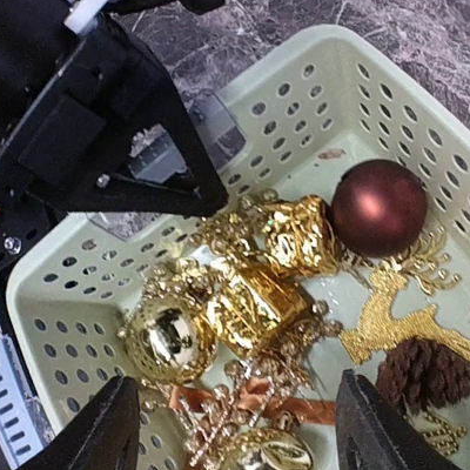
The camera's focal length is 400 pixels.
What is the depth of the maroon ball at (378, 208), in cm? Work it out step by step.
Physical size ≈ 4.6 cm
Edges: (355, 251), (402, 166)
Size in the image = √((402 − 355)² + (251 − 166)²) = 97 px
Depth = focal length × physical size / size in the image = 400 × 4.6 / 97 = 19.0 cm
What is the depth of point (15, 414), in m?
0.224
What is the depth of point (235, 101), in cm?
17.1
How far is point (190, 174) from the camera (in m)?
0.163
